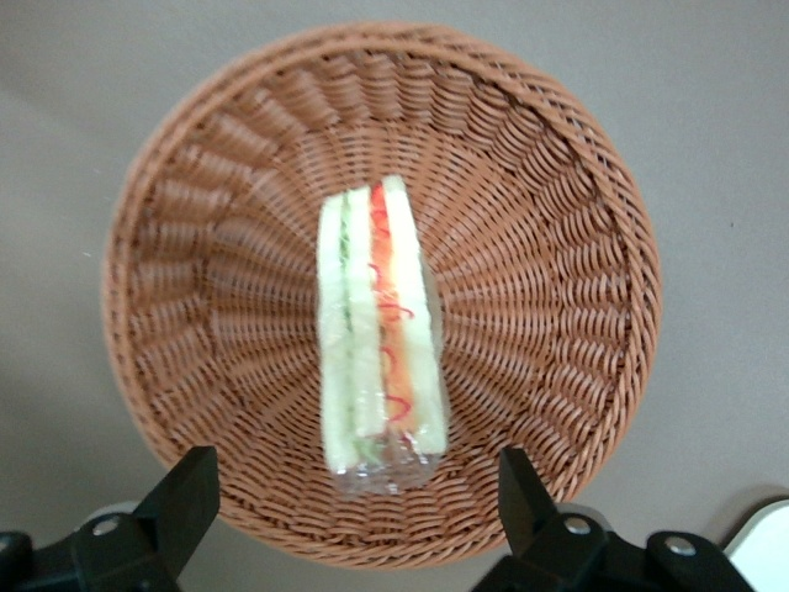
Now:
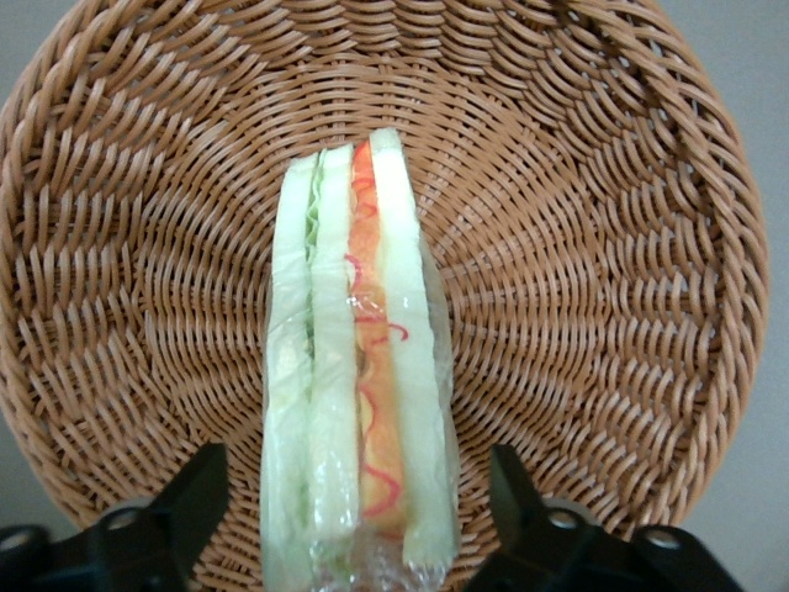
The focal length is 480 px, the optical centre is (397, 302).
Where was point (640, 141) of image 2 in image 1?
[571, 182]
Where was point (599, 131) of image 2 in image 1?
[545, 174]
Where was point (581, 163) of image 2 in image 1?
[535, 196]
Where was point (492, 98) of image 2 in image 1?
[469, 150]
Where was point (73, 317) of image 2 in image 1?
[164, 314]
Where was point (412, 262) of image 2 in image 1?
[415, 268]
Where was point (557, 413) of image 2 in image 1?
[525, 382]
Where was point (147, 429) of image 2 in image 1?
[214, 400]
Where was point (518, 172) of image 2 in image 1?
[489, 203]
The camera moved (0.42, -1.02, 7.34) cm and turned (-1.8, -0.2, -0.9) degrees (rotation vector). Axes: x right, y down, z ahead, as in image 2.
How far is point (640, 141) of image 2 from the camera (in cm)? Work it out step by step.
Match in image 1: (571, 182)
Lens distortion: small
Corrected for the turn = (571, 182) rotated by (1.8, 0.2, 0.9) degrees = (576, 168)
Parallax in x = 576 - 640 = -64 px
Pixels from centre = 576 - 397 = 179 px
Depth = (focal length × move right - pixels from centre × move ahead) / parallax = (480 × 0.42 - 179 × 7.34) / (-64) = (201.6 - 1313.86) / (-64) = -1112.26 / (-64) = 17.4 cm
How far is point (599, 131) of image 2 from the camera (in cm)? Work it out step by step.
Match in image 1: (545, 174)
Lens distortion: small
Corrected for the turn = (545, 174) rotated by (1.8, 0.2, 0.9) degrees = (550, 160)
Parallax in x = 550 - 599 = -49 px
Pixels from centre = 550 - 397 = 153 px
Depth = (focal length × move right - pixels from centre × move ahead) / parallax = (480 × 0.42 - 153 × 7.34) / (-49) = (201.6 - 1123.02) / (-49) = -921.42 / (-49) = 18.8 cm
